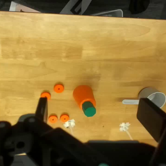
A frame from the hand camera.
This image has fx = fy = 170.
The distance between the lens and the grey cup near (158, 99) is 669 mm.
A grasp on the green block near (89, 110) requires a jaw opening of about 50 mm.
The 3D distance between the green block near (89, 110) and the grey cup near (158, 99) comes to 324 mm.
